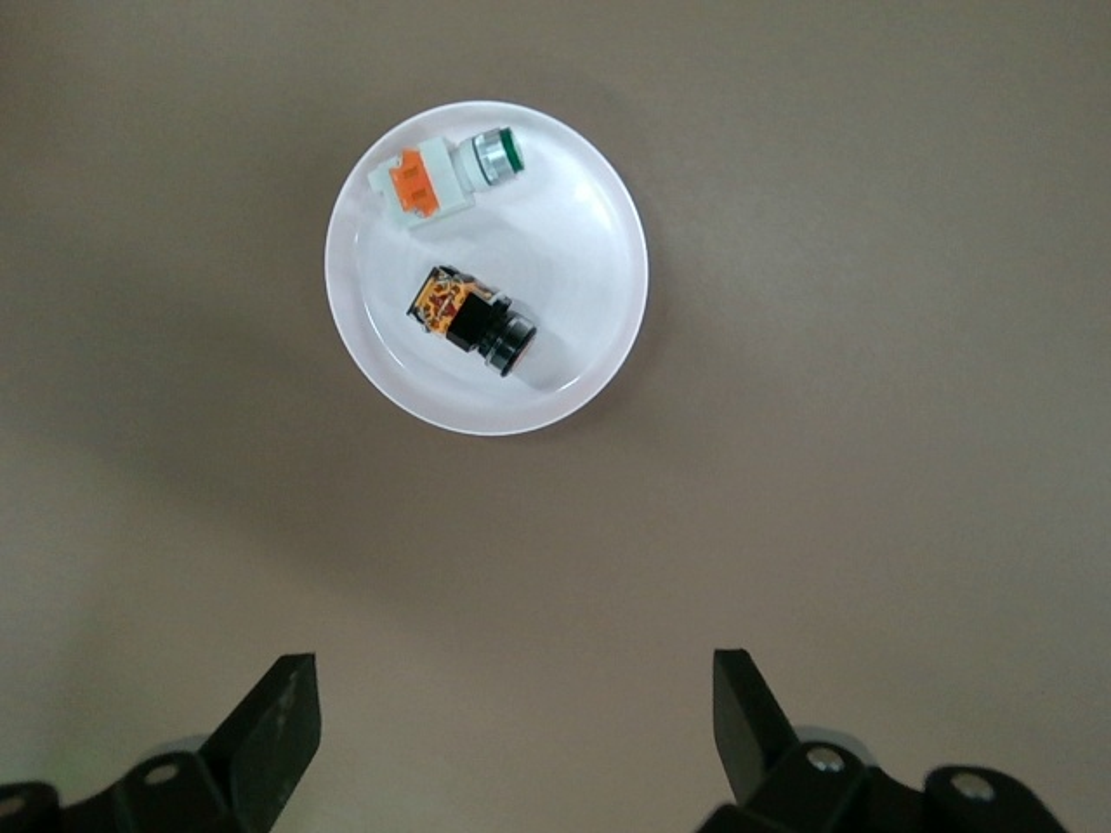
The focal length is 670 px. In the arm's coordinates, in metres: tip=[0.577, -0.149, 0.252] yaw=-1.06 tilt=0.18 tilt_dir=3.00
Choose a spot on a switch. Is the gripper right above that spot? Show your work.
Switch: at (467, 313)
Where the gripper would land: (583, 410)
Gap right in the picture ≈ -0.061 m
Gap up in the picture ≈ 0.062 m
Picture right, in the arm's axes = (cos(yaw), sin(yaw)) = (cos(-1.06), sin(-1.06)) = (0.489, -0.872)
Picture up, in the arm's axes = (-sin(yaw), cos(yaw)) = (0.872, 0.489)
Move = gap right × picture right + gap up × picture up = -0.061 × (0.489, -0.872) + 0.062 × (0.872, 0.489) = (0.024, 0.084) m
Target = tip + move = (0.577, -0.149) + (0.024, 0.084) = (0.601, -0.065) m
Length of the move = √(0.024² + 0.084²) = 0.087 m
Lined up (within 0.02 m)? 0.087 ≥ 0.02, so no
